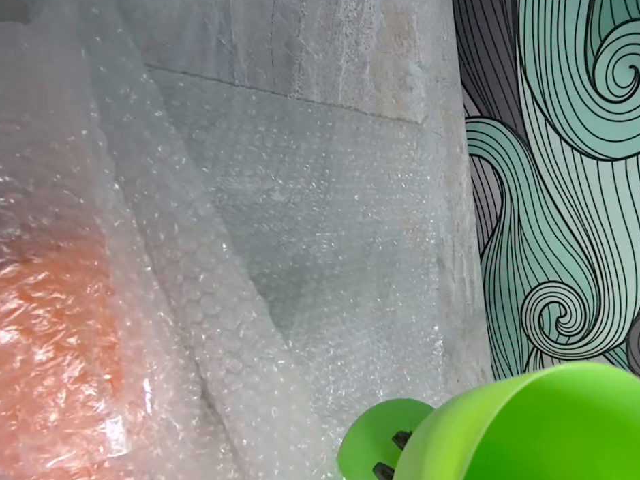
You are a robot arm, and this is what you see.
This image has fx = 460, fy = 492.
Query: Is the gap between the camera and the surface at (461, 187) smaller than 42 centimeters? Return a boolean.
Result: false
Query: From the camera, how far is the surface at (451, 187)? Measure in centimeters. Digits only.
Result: 54.0
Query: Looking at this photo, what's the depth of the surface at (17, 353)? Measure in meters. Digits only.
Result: 0.197
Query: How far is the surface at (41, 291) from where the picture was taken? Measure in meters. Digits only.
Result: 0.199
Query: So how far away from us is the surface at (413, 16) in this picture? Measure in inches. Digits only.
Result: 19.9
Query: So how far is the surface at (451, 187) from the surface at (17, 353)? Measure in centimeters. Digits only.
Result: 44.4
